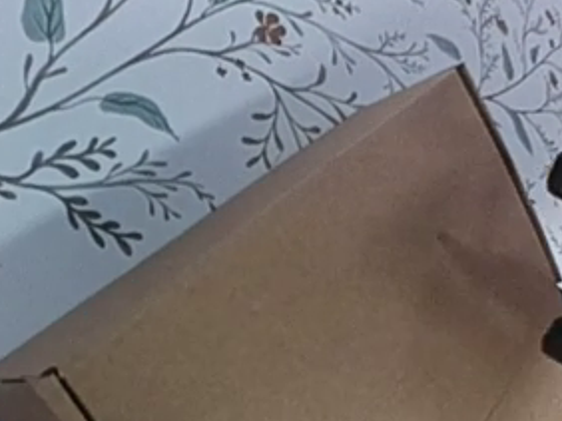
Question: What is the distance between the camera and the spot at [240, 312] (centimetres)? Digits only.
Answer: 14

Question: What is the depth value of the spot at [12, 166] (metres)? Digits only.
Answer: 0.17

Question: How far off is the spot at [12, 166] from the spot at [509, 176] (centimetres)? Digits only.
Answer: 17

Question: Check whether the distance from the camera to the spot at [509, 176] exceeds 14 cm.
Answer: Yes

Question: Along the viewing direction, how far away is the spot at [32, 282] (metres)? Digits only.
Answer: 0.17

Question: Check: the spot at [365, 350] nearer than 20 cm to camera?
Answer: Yes

